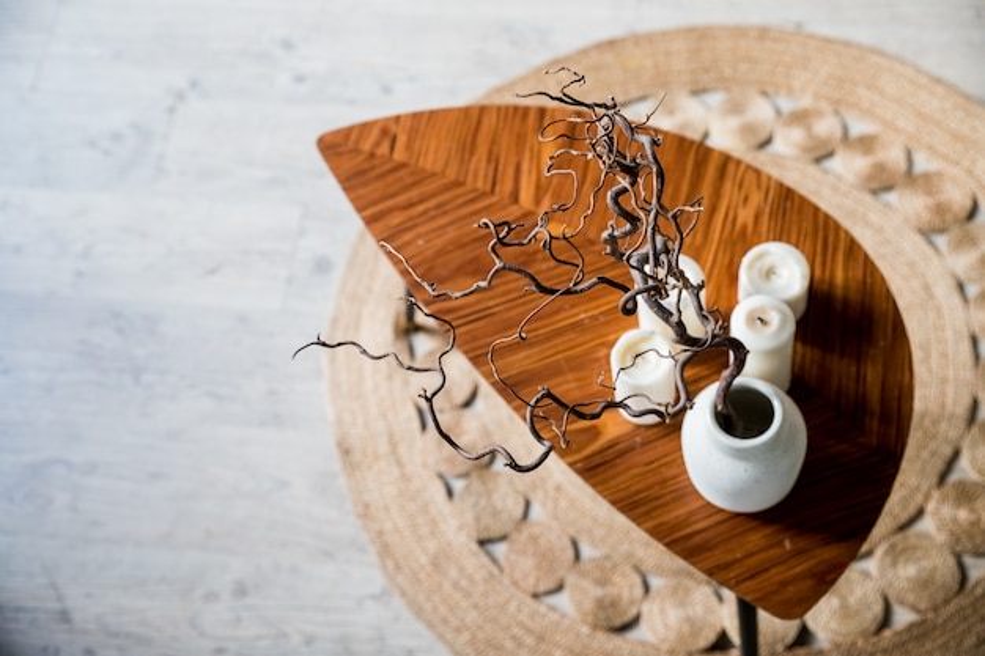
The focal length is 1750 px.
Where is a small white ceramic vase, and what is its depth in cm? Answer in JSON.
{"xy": [745, 449], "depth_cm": 178.3}
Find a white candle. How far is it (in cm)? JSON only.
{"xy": [765, 337], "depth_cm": 189.3}
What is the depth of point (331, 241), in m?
2.656
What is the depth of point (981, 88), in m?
2.583
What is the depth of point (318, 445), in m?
2.490
